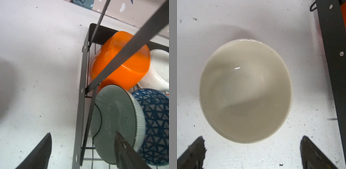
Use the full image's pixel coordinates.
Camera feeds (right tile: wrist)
Operator: What's the actual width across the cream bowl at (246, 90)? No need to be exact.
Robot: roughly 4 inches
Operator: I want to know how far the cream bowl at (246, 90) is from the camera. No need to be exact.
Robot: roughly 8 inches
